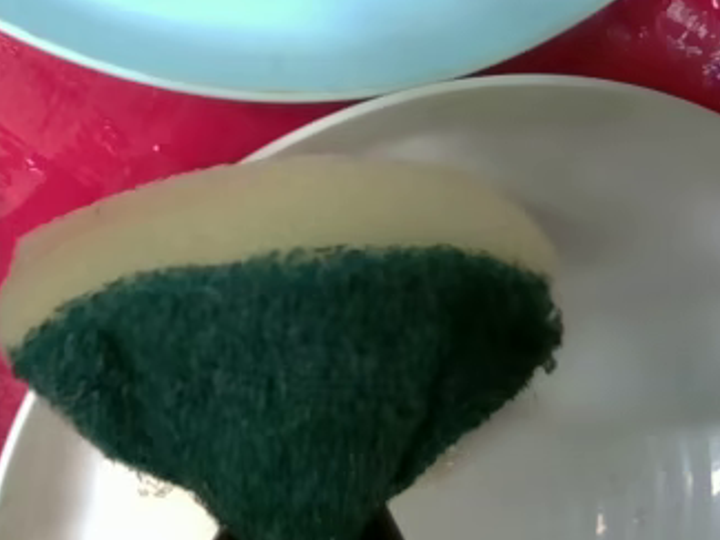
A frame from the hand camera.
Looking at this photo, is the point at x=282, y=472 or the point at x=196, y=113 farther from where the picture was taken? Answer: the point at x=196, y=113
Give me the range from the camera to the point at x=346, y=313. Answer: approx. 69 millimeters
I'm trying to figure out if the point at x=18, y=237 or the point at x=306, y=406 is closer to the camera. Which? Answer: the point at x=306, y=406
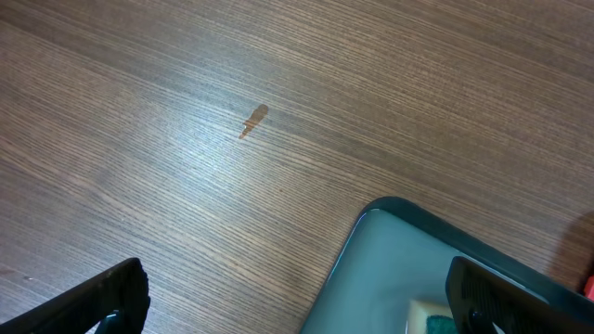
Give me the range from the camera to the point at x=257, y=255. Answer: approx. 241 millimeters
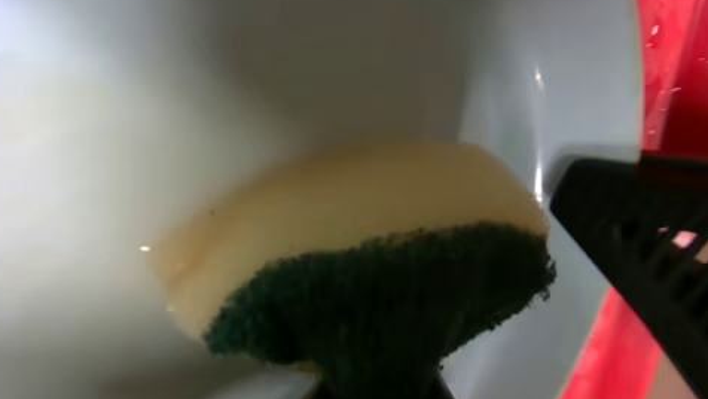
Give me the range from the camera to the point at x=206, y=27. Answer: approx. 62 millimeters
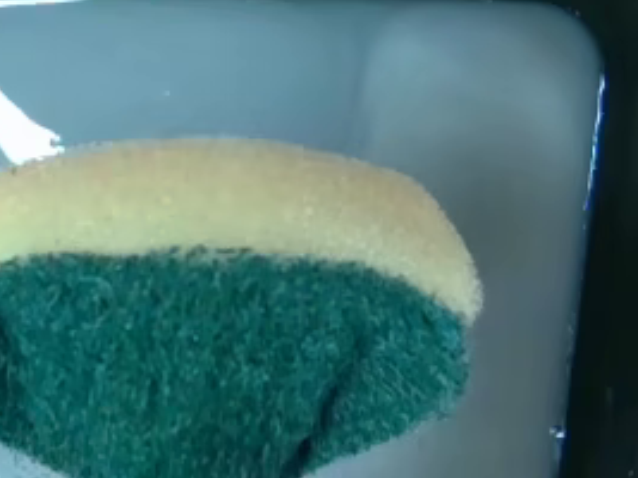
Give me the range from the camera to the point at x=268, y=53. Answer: approx. 181 millimeters
